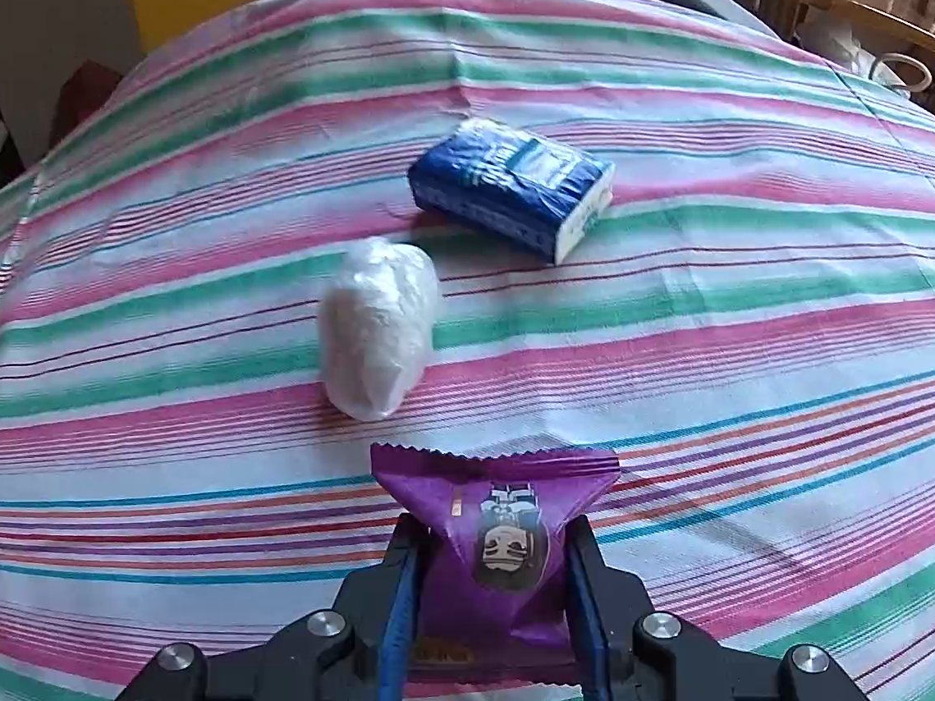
The distance separating the white plastic wad near (374, 324) and the blue tissue pack near (509, 186) is roughly 3.2 in.
In terms of distance to the camera, between the blue tissue pack and the white plastic wad the larger belongs to the blue tissue pack.
Measured across, the white plastic wad comes to 1.5 in.
